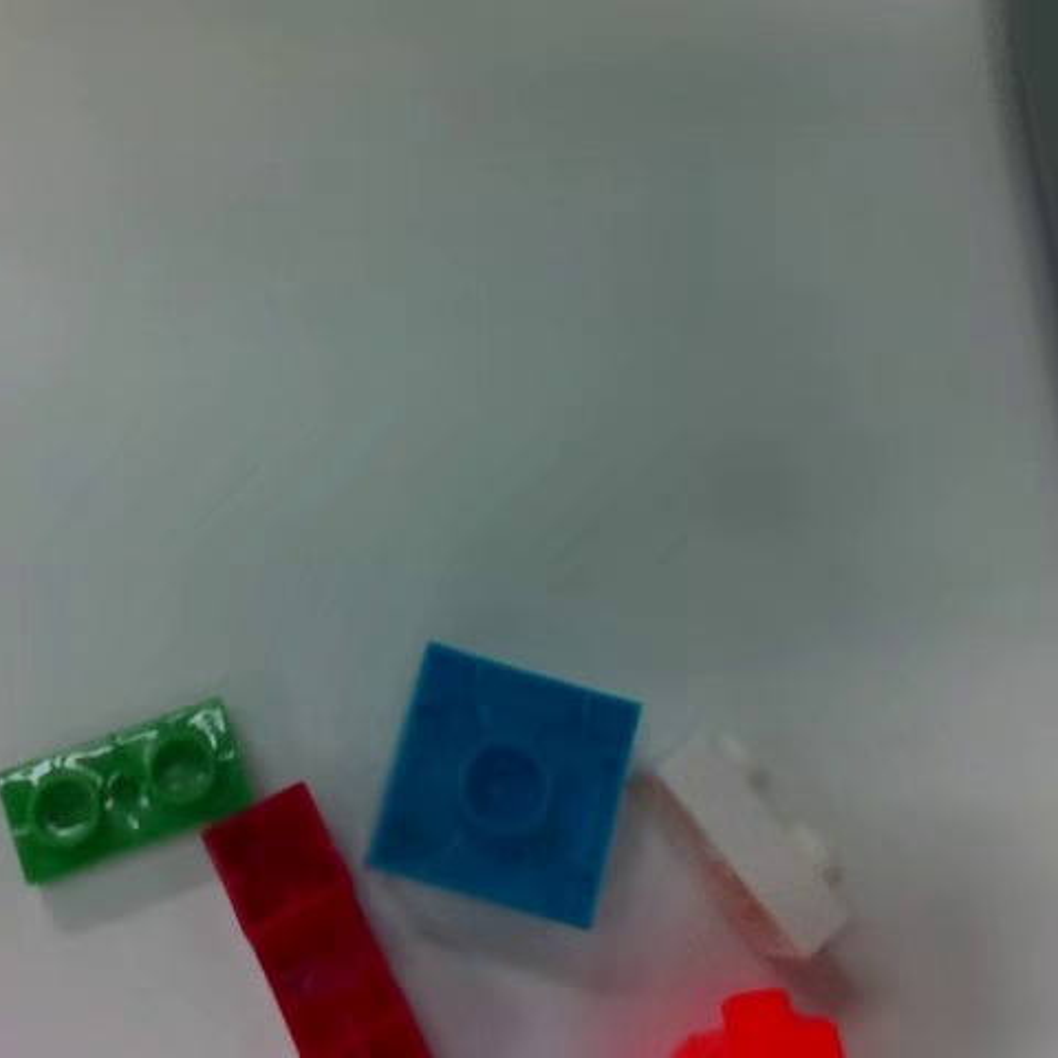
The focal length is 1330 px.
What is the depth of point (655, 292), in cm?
21.6
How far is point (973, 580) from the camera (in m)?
0.211
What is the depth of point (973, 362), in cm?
22.0
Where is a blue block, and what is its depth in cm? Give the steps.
Location: (505, 779)
Opposite edges: (394, 753), (617, 817)
Apparent size = √((617 - 394)² + (817 - 753)²) = 232 px
Actual size ≈ 3.2 cm
Distance from the camera = focal length × actual size / apparent size = 1330 × 3.2 / 232 = 18.3 cm
